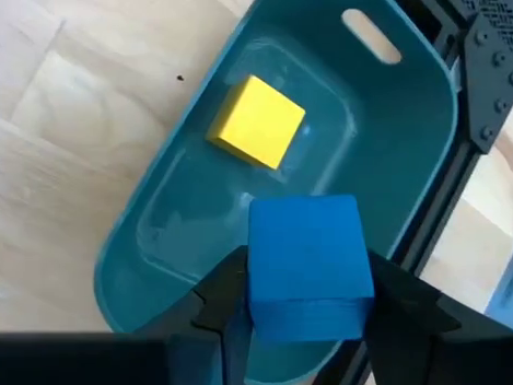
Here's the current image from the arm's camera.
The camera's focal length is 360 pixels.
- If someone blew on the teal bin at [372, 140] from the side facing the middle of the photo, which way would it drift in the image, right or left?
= right
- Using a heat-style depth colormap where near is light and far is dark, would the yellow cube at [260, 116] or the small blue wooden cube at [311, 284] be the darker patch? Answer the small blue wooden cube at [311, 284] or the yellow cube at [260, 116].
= the yellow cube
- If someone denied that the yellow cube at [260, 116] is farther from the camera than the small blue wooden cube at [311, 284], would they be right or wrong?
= wrong
